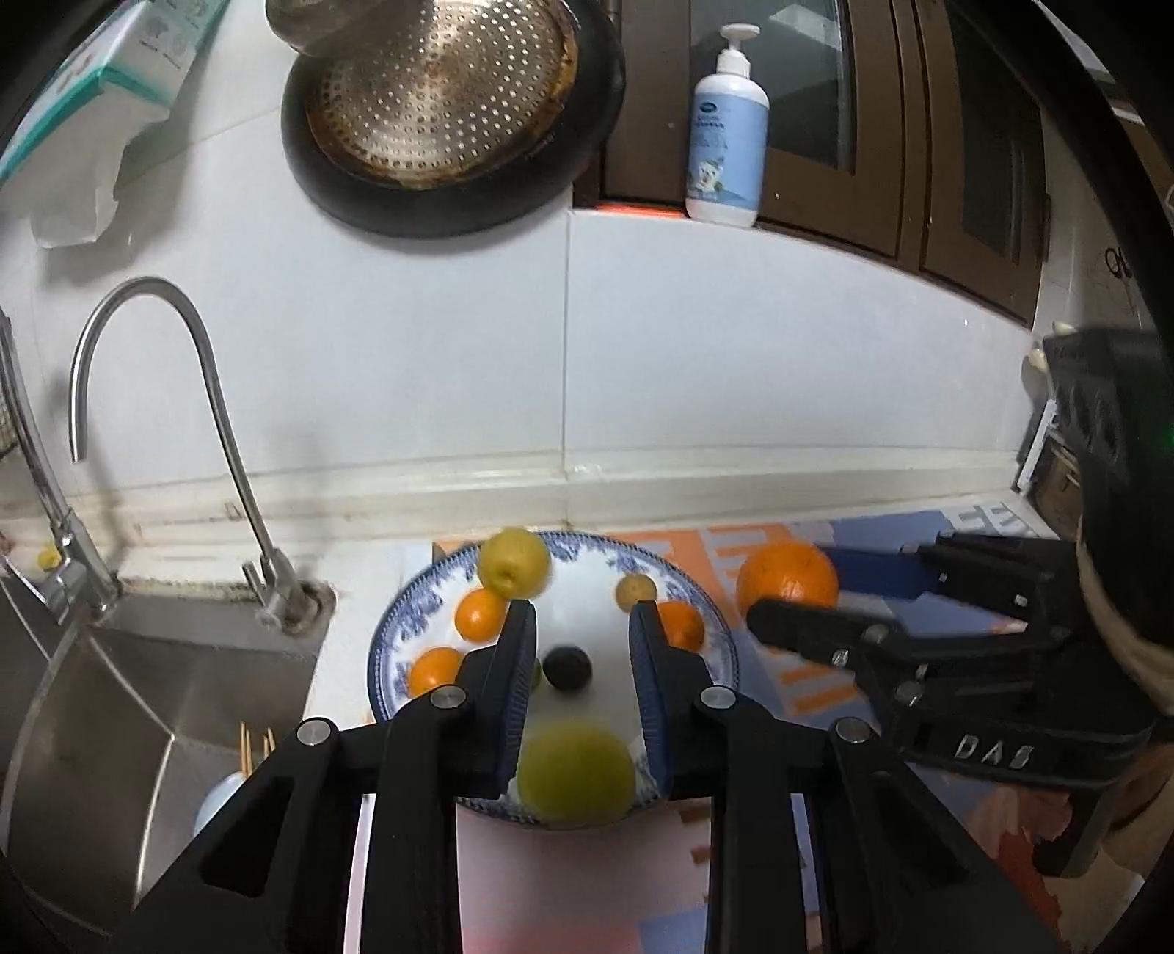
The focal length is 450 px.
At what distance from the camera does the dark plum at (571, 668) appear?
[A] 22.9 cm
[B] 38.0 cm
A
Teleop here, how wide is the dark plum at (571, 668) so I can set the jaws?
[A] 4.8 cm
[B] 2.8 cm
B
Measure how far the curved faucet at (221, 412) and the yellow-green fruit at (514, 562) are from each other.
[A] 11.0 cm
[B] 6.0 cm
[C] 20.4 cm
C
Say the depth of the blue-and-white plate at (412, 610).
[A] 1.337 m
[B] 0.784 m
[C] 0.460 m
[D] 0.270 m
D
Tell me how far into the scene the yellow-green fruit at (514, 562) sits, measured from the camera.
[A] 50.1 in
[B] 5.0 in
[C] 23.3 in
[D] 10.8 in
D
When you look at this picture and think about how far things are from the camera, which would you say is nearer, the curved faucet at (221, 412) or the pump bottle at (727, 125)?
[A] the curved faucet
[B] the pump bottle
A
